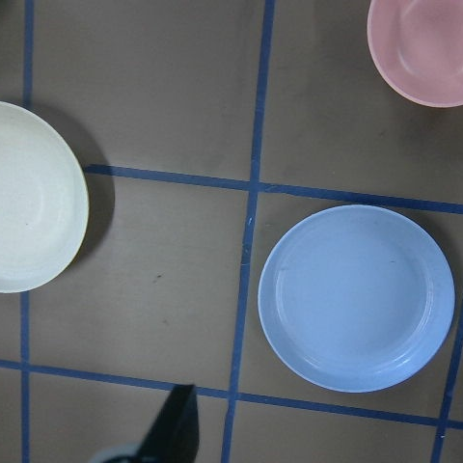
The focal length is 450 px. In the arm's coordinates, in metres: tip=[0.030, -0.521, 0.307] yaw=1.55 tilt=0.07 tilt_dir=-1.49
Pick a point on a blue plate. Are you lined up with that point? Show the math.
Blue plate: pixel (357, 291)
Where the gripper would land: (330, 250)
Gap right in the image ~ 0.028 m
Gap up in the image ~ -0.045 m
Image right, in the arm's axes = (cos(yaw), sin(yaw)) = (cos(1.55), sin(1.55)) = (0.021, 1.000)
Image up, in the arm's axes = (-sin(yaw), cos(yaw)) = (-1.000, 0.021)
Move = gap right * image right + gap up * image up = 0.028 * (0.021, 1.000) + (-0.045) * (-1.000, 0.021) = (0.046, 0.027) m
Target = tip + move = (0.030, -0.521) + (0.046, 0.027) = (0.076, -0.494) m
Length of the move = sqrt(0.046**2 + 0.027**2) = 0.053 m
Lined up (within 0.02 m)? 0.053 >= 0.02, so no
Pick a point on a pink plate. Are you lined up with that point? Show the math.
Pink plate: pixel (443, 52)
Where the gripper would land: (330, 250)
Gap right in the image ~ 0.111 m
Gap up in the image ~ 0.191 m
Image right, in the arm's axes = (cos(yaw), sin(yaw)) = (cos(1.55), sin(1.55)) = (0.021, 1.000)
Image up, in the arm's axes = (-sin(yaw), cos(yaw)) = (-1.000, 0.021)
Move = gap right * image right + gap up * image up = 0.111 * (0.021, 1.000) + 0.191 * (-1.000, 0.021) = (-0.189, 0.115) m
Target = tip + move = (0.030, -0.521) + (-0.189, 0.115) = (-0.159, -0.406) m
Length of the move = sqrt((-0.189)**2 + 0.115**2) = 0.221 m
Lined up (within 0.02 m)? 0.221 >= 0.02, so no
